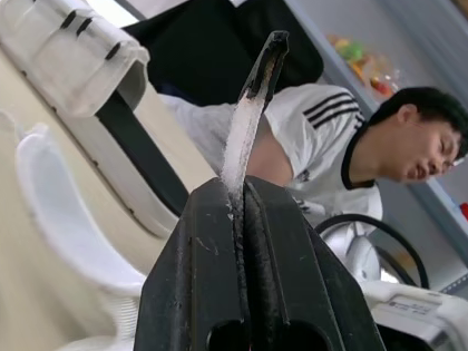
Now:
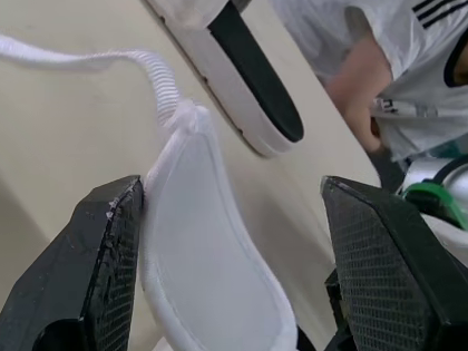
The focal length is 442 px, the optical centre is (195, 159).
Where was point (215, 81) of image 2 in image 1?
[105, 164]
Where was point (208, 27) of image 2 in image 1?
[96, 114]
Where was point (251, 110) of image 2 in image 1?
[140, 190]
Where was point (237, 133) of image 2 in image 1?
[128, 212]
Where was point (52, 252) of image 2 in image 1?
on the gripper
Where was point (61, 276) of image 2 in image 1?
on the gripper
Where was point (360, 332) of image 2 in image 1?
on the gripper
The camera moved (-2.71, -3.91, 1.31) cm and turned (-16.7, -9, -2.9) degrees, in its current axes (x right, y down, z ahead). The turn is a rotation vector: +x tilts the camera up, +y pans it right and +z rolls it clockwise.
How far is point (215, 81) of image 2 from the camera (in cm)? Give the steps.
Match in image 1: (105, 164)
Lens distortion: small
Corrected for the turn = (105, 164) rotated by (16.7, 9, 2.9) degrees = (177, 30)
Disparity in y = 30 - 81 = -51 px
Pixels from centre = 30 - 159 = -129 px
Depth = (focal length × move down - pixels from centre × move ahead) / disparity = (442 × (-3.91) - (-129) × 1.31) / (-51) = (-1728.22 - (-168.99)) / (-51) = -1559.23 / (-51) = 30.6 cm
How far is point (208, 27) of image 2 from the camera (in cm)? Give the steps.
Match in image 1: (96, 114)
Lens distortion: small
Corrected for the turn = (96, 114) rotated by (16.7, 9, 2.9) degrees = (169, -25)
Disparity in y = -25 - 27 = -52 px
Pixels from centre = -25 - 159 = -184 px
Depth = (focal length × move down - pixels from centre × move ahead) / disparity = (442 × (-3.91) - (-184) × 1.31) / (-52) = (-1728.22 - (-241.04)) / (-52) = -1487.18 / (-52) = 28.6 cm
